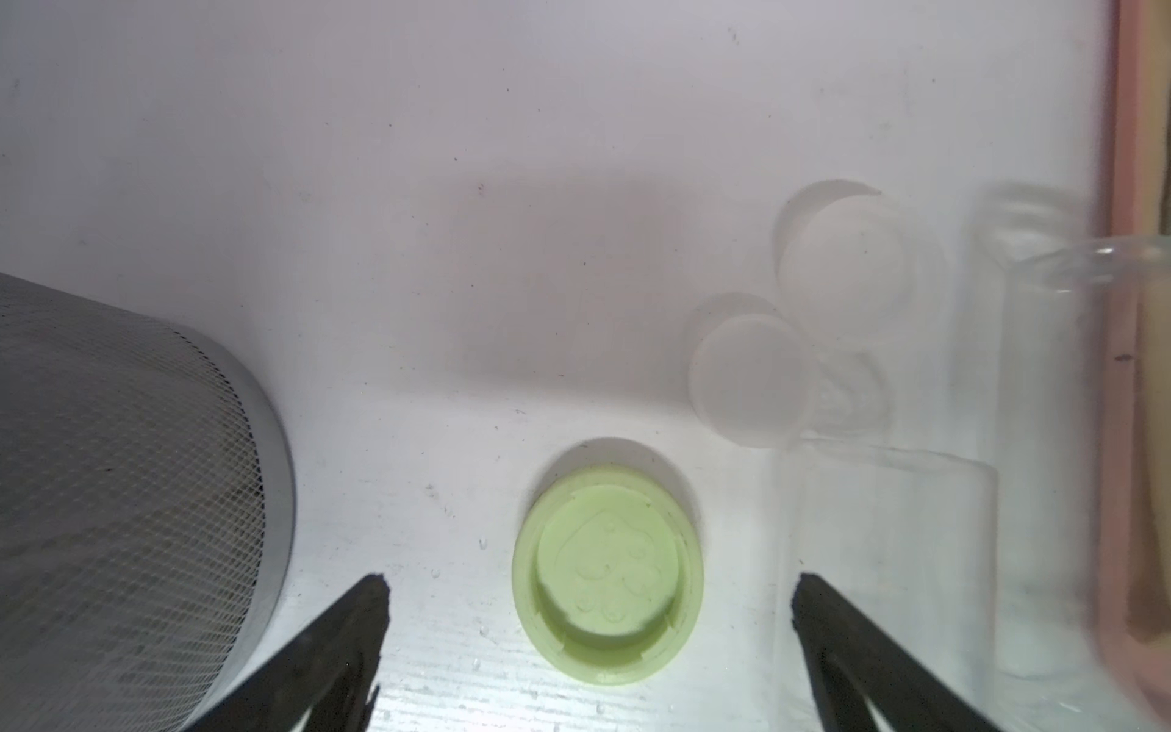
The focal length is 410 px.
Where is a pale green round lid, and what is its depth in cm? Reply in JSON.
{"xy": [607, 565], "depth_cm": 17.8}
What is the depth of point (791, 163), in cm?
20.6
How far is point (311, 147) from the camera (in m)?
0.214
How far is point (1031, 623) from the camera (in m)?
0.174
